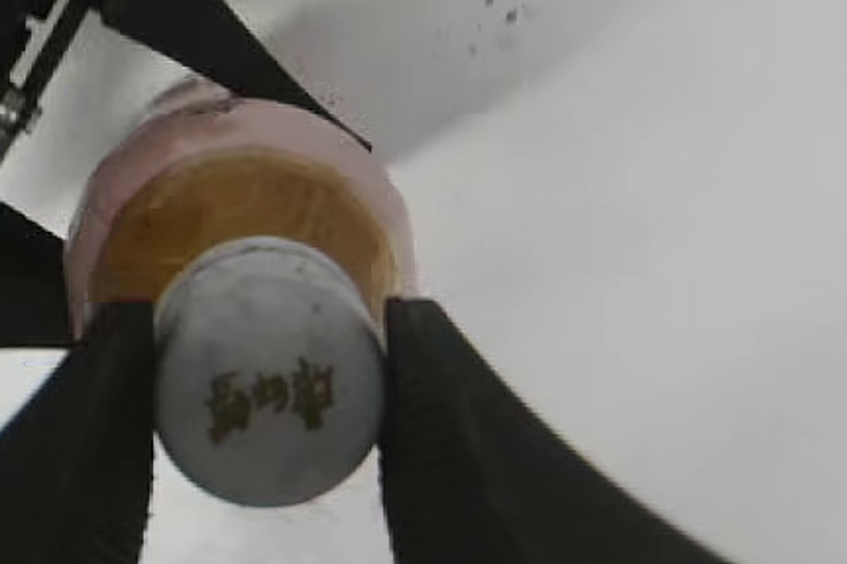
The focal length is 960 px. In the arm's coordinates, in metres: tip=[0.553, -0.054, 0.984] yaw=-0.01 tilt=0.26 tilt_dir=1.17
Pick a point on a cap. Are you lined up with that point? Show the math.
Cap: pixel (268, 395)
Spot straight below the gripper: (273, 373)
Offset right in the image ≈ -0.002 m
Offset up in the image ≈ 0.002 m
Image right, in the arm's axes = (cos(yaw), sin(yaw)) = (cos(-0.01), sin(-0.01)) = (1.000, -0.010)
Image up, in the arm's axes = (-sin(yaw), cos(yaw)) = (0.010, 1.000)
Move = offset right × image right + offset up × image up = -0.002 × (1.000, -0.010) + 0.002 × (0.010, 1.000) = (-0.002, 0.002) m
New position = tip + move = (0.553, -0.054) + (-0.002, 0.002) = (0.551, -0.052) m
Length of the move = √((-0.002)² + 0.002²) = 0.003 m
Lined up (within 0.02 m)? 0.003 < 0.02, so yes
